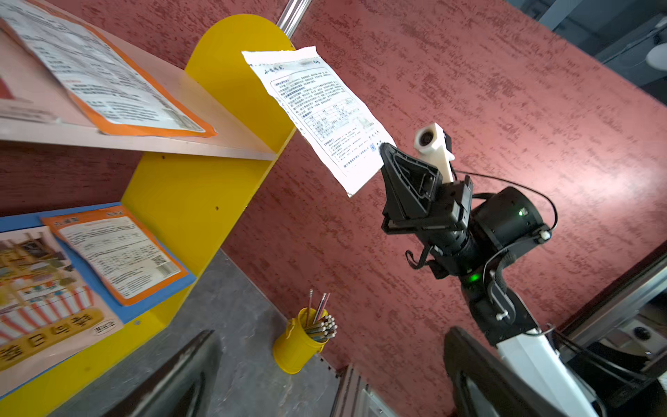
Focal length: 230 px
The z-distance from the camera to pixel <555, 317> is 564 millimetres.
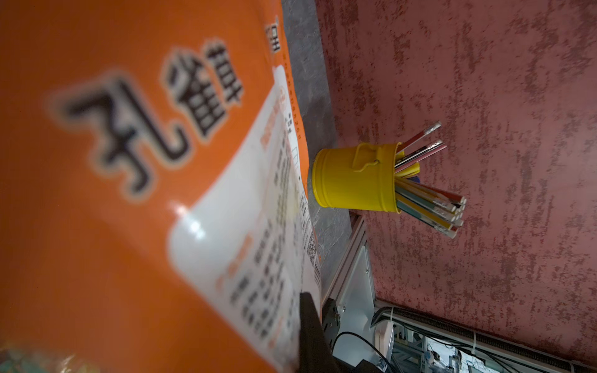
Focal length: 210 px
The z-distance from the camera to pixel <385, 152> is 266 millimetres.
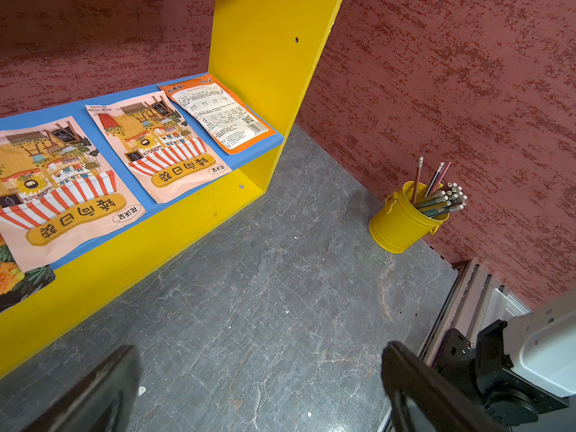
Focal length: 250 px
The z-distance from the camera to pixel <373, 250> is 557 millimetres.
